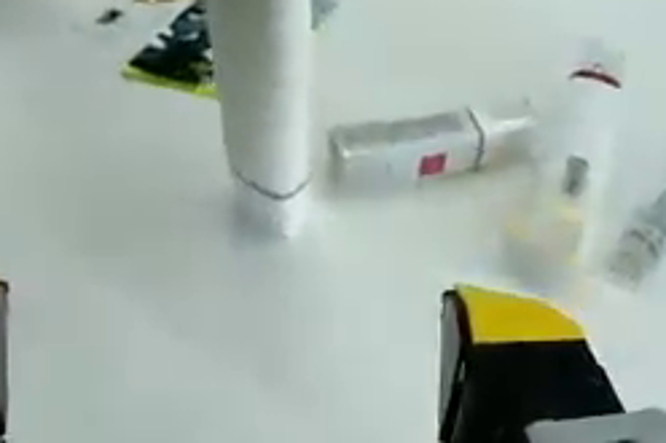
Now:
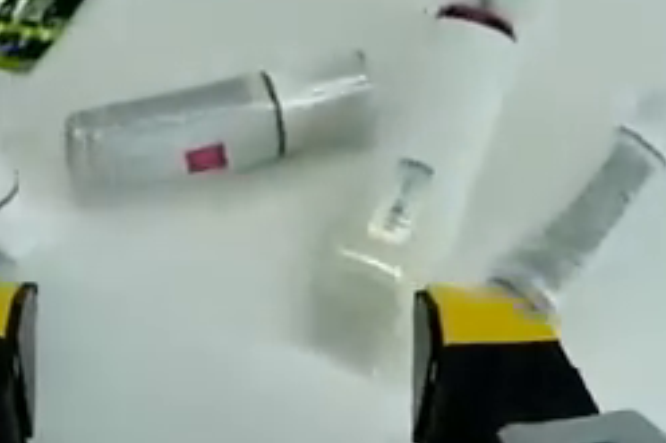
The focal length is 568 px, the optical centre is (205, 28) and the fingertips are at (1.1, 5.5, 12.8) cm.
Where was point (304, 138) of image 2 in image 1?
[495, 155]
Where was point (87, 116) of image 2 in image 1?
[346, 130]
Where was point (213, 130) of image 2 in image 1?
[441, 145]
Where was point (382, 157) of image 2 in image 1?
[544, 171]
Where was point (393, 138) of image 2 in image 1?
[550, 158]
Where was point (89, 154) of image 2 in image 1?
[346, 158]
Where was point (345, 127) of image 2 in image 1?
[519, 150]
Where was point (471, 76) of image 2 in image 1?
[598, 118]
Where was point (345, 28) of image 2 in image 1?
[502, 87]
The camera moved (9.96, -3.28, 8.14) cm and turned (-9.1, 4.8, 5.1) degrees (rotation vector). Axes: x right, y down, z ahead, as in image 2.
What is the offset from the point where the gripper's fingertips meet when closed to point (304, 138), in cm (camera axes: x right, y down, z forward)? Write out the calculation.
In image 1: (495, 155)
Lens distortion: too large to triangulate
Estimated depth ≈ 21.6 cm
Right of the camera ≈ 3.9 cm
Down from the camera ≈ 4.3 cm
Offset = (right, down, depth) - fingertips = (3.9, 4.3, 21.6) - (1.1, 5.5, 12.8) = (2.8, -1.2, 8.8) cm
Between the fingers? no
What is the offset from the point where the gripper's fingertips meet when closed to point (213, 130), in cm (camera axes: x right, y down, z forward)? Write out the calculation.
In image 1: (441, 145)
Lens distortion: too large to triangulate
Estimated depth ≈ 21.2 cm
Right of the camera = (x - centre x) · depth / focal length = (213 - 205) · 21.2 / 568 = 0.3 cm
Down from the camera = (y - centre y) · depth / focal length = (130 - 28) · 21.2 / 568 = 3.8 cm
Offset = (right, down, depth) - fingertips = (0.3, 3.8, 21.2) - (1.1, 5.5, 12.8) = (-0.8, -1.7, 8.4) cm
Between the fingers? no
